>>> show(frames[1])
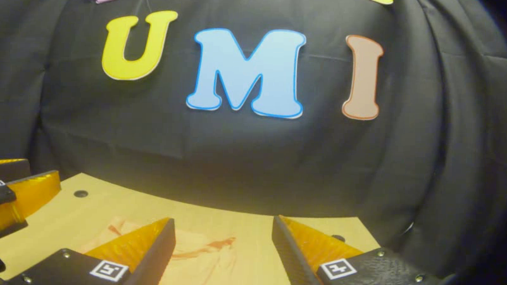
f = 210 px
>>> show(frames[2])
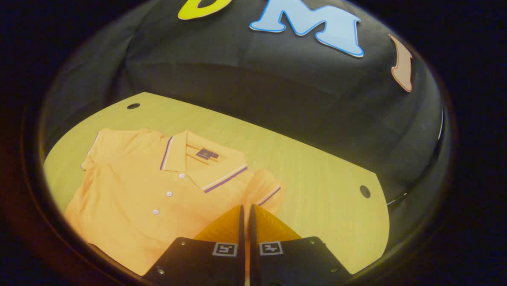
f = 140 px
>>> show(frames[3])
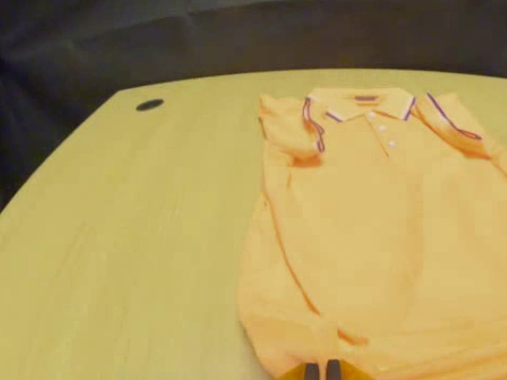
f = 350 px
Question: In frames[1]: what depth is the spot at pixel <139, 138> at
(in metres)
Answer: ~0.596 m

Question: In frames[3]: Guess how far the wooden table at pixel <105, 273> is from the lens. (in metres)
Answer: ~0.306 m

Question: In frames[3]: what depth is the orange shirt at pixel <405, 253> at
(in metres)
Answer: ~0.273 m

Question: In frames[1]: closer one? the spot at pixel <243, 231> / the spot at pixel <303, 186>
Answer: The spot at pixel <243, 231>

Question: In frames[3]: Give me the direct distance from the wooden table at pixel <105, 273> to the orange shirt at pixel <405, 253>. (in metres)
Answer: ~0.282 m

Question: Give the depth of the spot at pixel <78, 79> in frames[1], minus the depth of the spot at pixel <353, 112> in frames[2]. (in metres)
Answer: 0.211 m

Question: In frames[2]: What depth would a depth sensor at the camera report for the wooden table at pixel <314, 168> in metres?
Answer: ~0.305 m

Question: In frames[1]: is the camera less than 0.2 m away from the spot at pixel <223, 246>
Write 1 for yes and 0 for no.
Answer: 0

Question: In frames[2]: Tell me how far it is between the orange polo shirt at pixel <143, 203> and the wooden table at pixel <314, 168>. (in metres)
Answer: ~0.356 m

